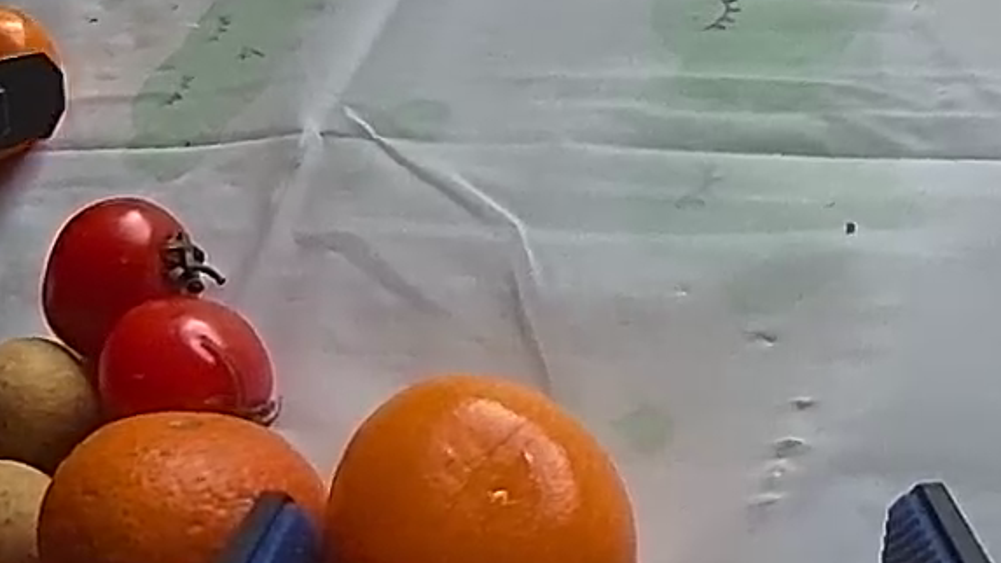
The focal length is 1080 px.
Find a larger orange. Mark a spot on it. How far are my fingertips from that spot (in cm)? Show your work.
Where the fingertips would meet: pixel (610, 528), depth ≈ 12.9 cm
Larger orange: pixel (483, 546), depth ≈ 11.0 cm
Ahead = object depth - fingertip depth = 11.0 - 12.9 = -1.9 cm
Right of the fingertips ≈ -1.4 cm
Down from the fingertips ≈ -0.3 cm
Total distance = sqrt(ahead^2 + right^2 + down^2) = sqrt((-1.9)^2 + (-1.4)^2 + (-0.3)^2) = 2.4 cm
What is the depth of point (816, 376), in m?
0.149
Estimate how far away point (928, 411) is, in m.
0.142
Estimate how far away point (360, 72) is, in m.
0.220
